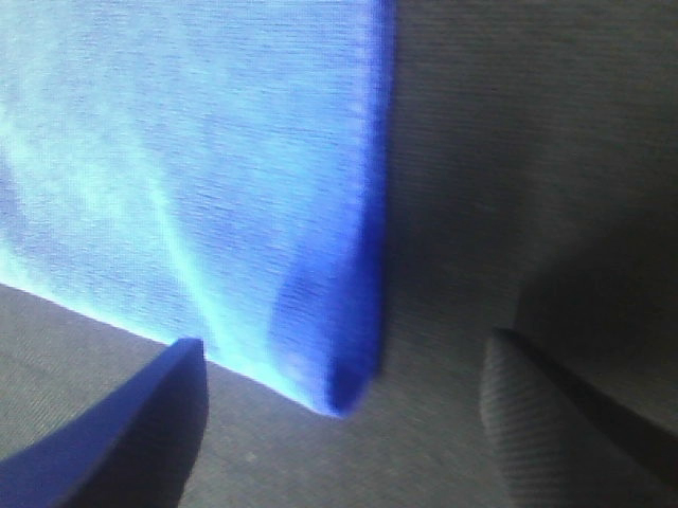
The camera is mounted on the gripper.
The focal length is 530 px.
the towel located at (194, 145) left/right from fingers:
Left 40 mm
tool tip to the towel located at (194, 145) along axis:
50 mm
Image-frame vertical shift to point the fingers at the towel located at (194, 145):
Up
